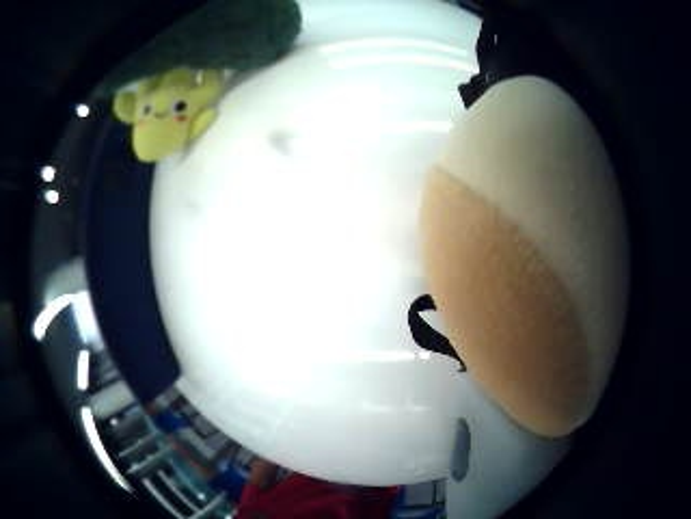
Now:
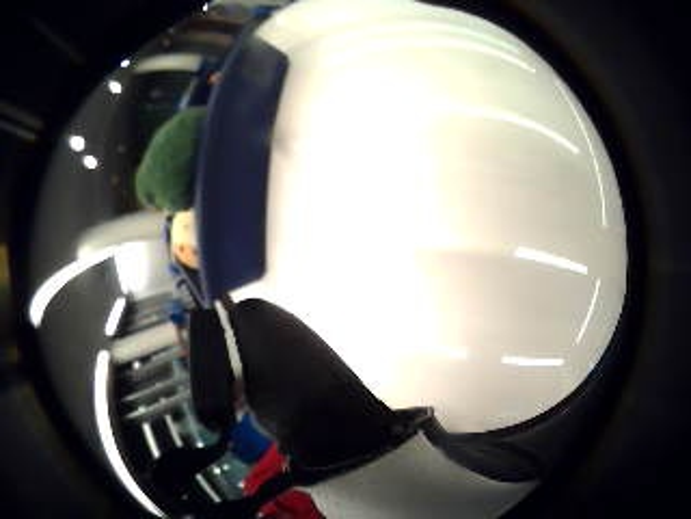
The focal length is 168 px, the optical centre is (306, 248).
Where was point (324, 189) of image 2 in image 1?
[193, 314]
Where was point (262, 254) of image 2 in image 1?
[172, 352]
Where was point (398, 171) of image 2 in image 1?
[241, 316]
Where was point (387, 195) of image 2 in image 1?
[238, 337]
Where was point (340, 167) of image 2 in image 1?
[198, 297]
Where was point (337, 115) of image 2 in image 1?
[186, 236]
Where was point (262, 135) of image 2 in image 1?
[140, 245]
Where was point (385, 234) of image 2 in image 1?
[247, 368]
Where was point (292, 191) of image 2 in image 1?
[174, 306]
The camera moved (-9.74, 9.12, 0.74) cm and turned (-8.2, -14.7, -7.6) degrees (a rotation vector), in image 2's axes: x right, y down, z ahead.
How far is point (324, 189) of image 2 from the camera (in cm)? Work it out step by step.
Match in image 1: (193, 314)
Lens distortion: too large to triangulate
Depth by eye ≈ 16.5 cm
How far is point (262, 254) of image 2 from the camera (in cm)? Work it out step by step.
Match in image 1: (172, 352)
Lens distortion: too large to triangulate
Depth by eye ≈ 23.5 cm
